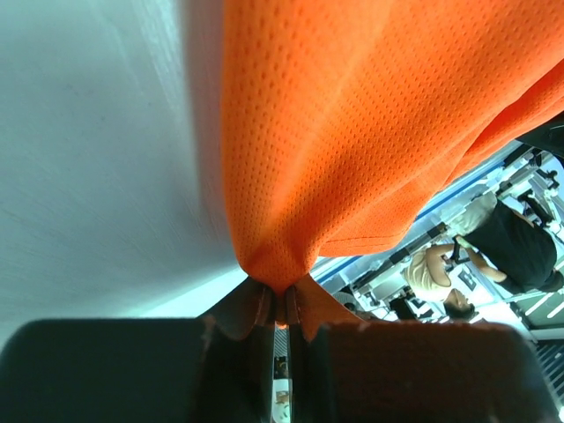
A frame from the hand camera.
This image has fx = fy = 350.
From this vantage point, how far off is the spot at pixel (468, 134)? ~10.6cm.
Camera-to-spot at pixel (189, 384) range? ~3.1cm.
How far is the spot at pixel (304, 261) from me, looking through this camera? ~11.6cm.
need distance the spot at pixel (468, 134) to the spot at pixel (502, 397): ~9.7cm.
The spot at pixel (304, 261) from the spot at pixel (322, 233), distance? ~1.1cm.
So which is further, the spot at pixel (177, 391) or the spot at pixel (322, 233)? The spot at pixel (322, 233).
